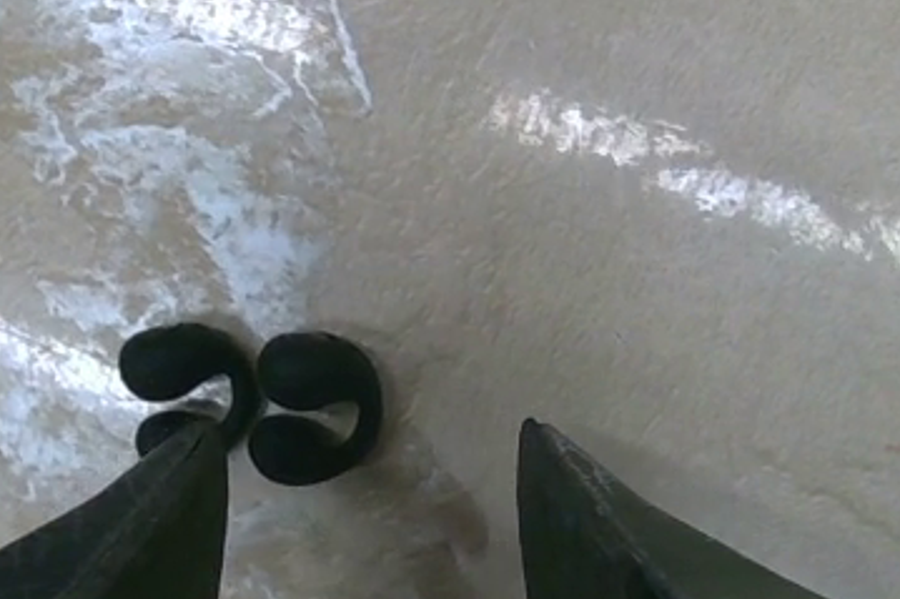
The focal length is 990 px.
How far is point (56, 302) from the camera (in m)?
0.182
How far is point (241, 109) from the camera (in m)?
0.173
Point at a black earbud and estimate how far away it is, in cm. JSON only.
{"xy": [312, 372], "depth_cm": 17.1}
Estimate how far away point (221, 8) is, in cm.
17.1
